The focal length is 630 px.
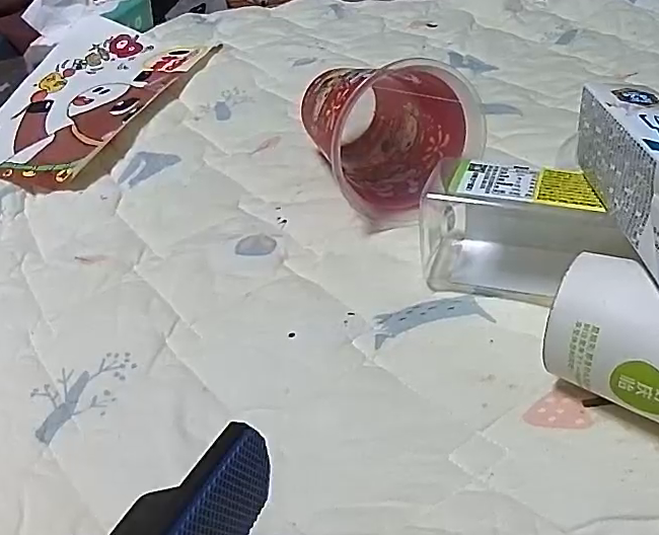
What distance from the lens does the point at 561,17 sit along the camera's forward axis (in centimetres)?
56.6

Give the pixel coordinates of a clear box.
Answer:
(508, 227)

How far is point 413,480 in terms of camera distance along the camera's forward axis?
224mm

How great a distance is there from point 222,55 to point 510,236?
42.8 cm

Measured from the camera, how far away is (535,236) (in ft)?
0.86

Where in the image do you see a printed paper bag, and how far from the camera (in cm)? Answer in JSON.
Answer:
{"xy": [87, 110], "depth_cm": 53.2}

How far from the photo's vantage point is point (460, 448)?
0.757 feet

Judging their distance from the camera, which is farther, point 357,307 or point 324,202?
point 324,202

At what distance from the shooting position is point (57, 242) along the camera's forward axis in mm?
393

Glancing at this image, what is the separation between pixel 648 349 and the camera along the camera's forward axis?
192 mm

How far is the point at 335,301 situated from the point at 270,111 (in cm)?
23.1

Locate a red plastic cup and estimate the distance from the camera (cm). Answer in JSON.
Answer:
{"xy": [391, 136], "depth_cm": 35.3}

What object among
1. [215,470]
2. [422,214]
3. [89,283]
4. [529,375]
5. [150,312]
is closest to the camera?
[215,470]

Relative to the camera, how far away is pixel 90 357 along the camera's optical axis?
305mm

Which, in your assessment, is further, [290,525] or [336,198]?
[336,198]

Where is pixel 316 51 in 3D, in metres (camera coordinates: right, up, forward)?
(-0.019, 0.201, 0.565)

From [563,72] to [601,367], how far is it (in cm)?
34.2

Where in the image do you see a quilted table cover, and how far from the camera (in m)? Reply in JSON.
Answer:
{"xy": [234, 354], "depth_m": 0.291}

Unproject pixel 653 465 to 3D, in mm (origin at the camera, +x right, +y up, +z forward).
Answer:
(118, -77, 203)

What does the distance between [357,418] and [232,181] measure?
0.21 m

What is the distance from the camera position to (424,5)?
63.4cm
